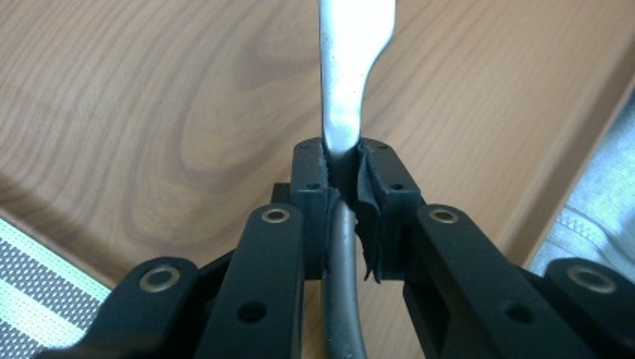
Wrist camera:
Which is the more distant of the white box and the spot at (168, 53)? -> white box not visible
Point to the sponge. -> not in this picture
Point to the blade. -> (348, 68)
